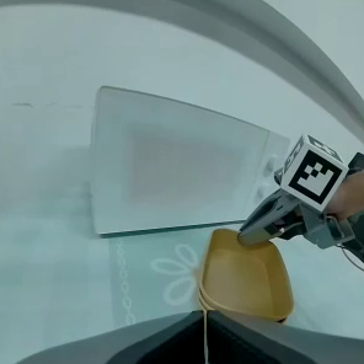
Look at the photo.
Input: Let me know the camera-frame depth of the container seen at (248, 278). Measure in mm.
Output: 257 mm.
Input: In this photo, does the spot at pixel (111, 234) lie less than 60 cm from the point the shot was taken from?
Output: Yep.
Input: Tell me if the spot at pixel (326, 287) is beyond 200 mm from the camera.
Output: Yep.
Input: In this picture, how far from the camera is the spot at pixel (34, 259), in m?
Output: 0.243 m.
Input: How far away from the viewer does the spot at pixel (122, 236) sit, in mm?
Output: 344 mm.
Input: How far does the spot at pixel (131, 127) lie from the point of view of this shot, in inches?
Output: 11.2 in.
